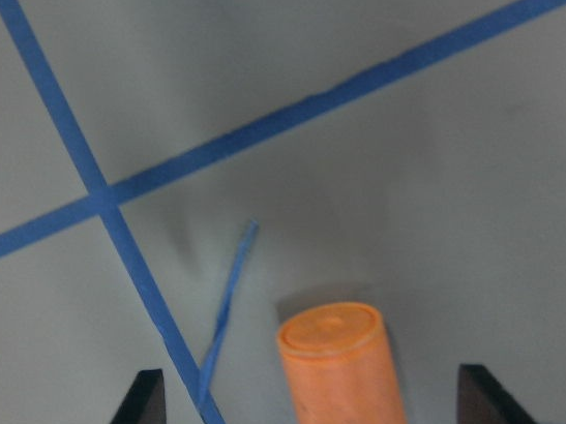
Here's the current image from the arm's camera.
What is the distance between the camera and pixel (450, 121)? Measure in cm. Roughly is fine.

Close to 21 cm.

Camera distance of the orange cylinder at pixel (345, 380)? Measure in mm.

Approximately 186 mm.

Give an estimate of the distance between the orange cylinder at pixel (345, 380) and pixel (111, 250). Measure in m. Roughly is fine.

Somewhere around 0.12 m.

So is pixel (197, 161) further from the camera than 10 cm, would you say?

yes

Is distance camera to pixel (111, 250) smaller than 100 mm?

no

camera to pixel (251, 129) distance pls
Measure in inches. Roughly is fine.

The camera is 8 in from pixel (251, 129).

